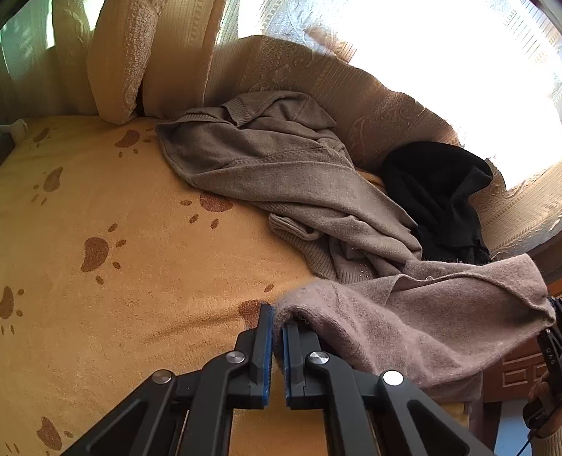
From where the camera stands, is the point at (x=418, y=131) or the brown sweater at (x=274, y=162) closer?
the brown sweater at (x=274, y=162)
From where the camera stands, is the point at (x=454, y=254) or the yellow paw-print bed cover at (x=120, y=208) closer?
the yellow paw-print bed cover at (x=120, y=208)
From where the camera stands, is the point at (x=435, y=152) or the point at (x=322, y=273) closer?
the point at (x=322, y=273)
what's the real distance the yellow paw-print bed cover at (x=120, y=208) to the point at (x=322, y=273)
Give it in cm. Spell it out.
twenty-five centimetres
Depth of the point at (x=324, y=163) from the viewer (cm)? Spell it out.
twenty-seven centimetres
